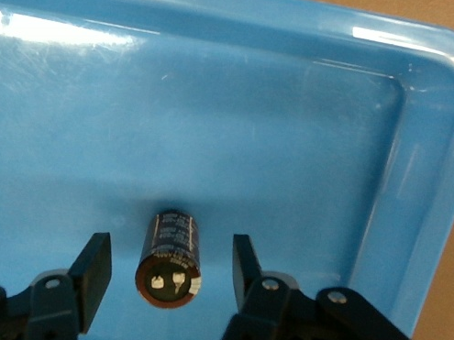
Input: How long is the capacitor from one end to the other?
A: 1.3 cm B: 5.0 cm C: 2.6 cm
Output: B
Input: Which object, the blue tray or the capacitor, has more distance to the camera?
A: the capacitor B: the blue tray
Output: B
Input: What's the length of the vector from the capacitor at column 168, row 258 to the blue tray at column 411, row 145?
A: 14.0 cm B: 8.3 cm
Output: A
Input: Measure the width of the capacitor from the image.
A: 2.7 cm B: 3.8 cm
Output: A
